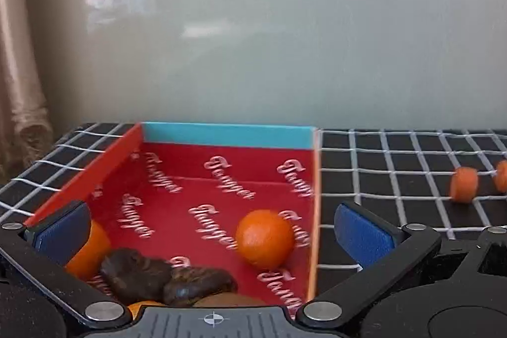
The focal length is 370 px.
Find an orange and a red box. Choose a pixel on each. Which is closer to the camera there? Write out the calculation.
Orange: at (264, 239), depth ≈ 22.2 cm
Red box: at (165, 139), depth ≈ 35.3 cm
Compare the depths: 22.2 < 35.3
Closer: orange
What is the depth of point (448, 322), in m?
0.05
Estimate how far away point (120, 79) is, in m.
0.56
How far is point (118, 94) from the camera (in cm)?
56.7
